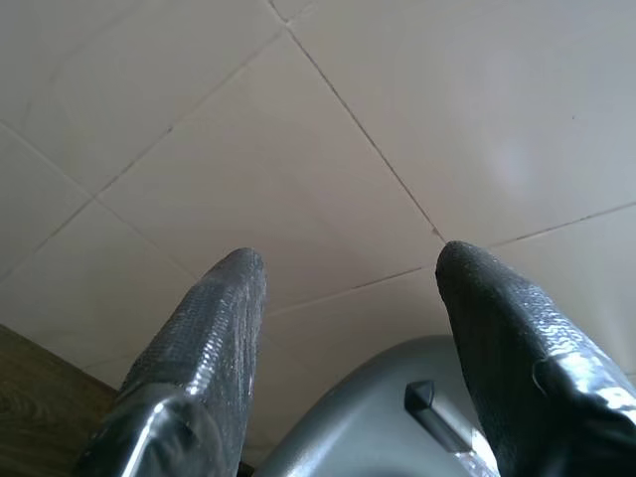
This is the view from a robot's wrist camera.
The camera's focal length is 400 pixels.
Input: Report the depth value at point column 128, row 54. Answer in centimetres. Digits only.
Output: 25
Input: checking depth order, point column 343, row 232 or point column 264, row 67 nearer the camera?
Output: point column 264, row 67
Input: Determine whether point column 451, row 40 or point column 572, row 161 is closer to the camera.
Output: point column 451, row 40
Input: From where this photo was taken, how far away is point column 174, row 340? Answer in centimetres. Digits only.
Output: 6
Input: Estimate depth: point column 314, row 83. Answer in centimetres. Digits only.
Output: 24
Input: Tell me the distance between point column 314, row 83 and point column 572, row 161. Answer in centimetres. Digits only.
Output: 16
